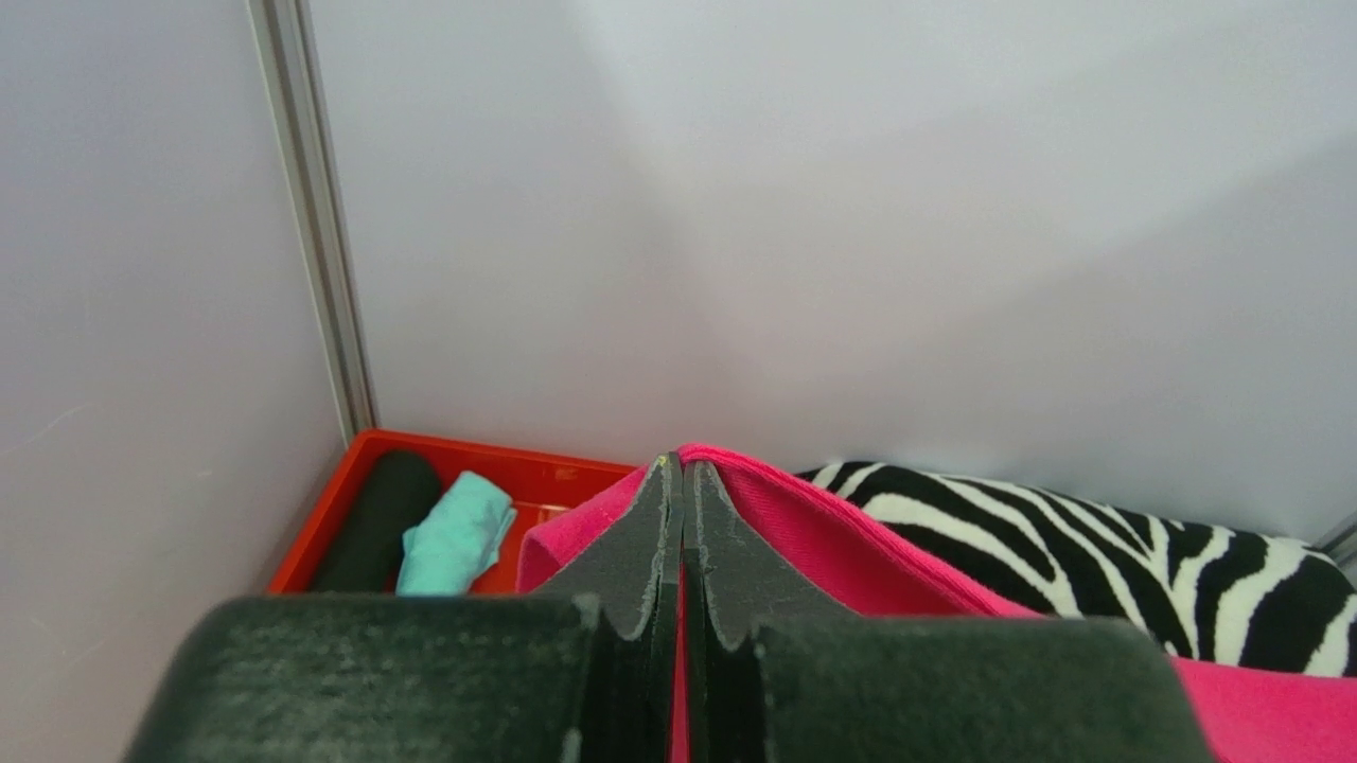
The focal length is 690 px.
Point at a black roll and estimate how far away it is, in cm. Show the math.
Location: (377, 516)
Edges: (347, 514), (401, 543)
Apparent size = √((401 - 347)² + (543 - 514)²) = 61 px
Real size ≈ 6.7 cm
Depth = focal length × real size / apparent size = 690 × 6.7 / 61 = 75.8 cm
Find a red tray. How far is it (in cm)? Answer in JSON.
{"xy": [525, 473], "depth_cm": 81.2}
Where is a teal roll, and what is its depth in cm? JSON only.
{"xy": [455, 532], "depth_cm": 73.4}
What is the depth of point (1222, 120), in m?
0.547
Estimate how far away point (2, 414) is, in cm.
37.8
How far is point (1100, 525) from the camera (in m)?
0.739
